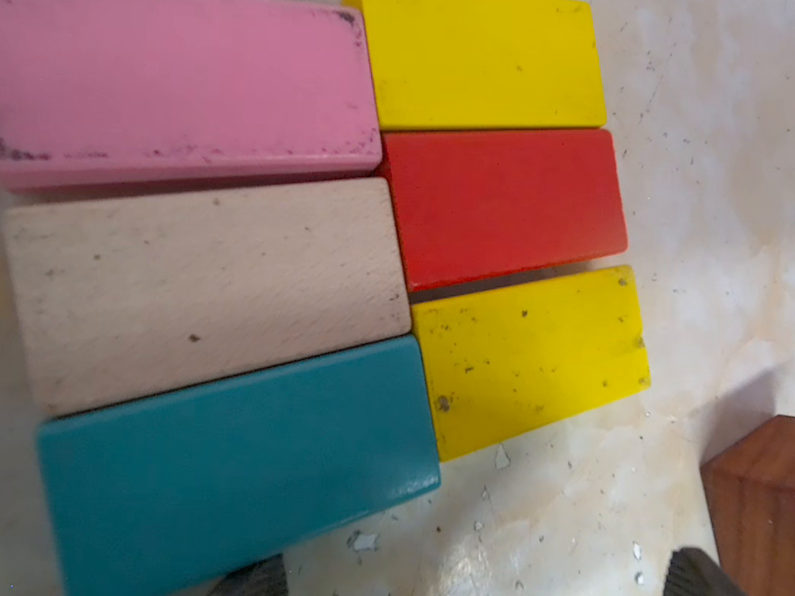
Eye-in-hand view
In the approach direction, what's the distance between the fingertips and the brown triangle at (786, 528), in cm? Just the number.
3.5
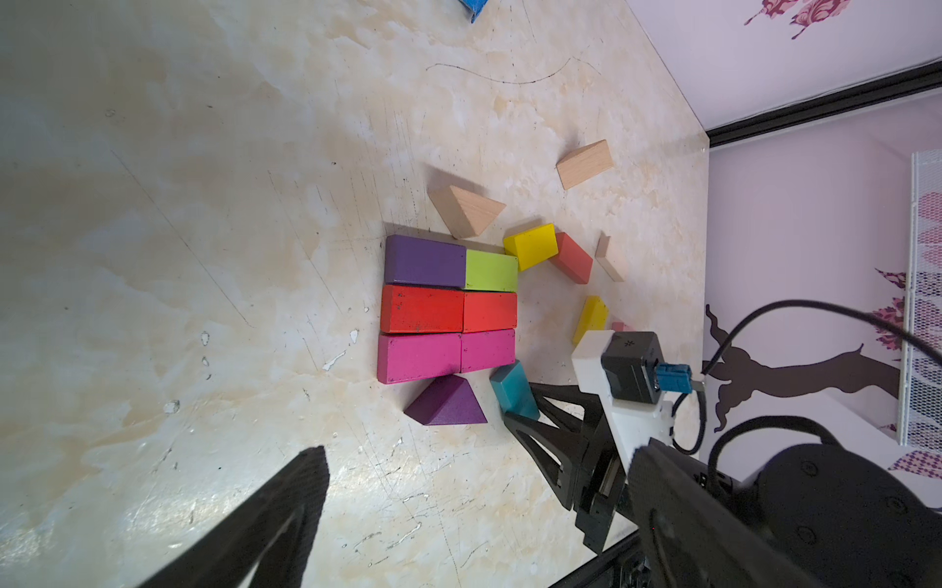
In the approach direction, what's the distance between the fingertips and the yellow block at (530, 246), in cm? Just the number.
22.5
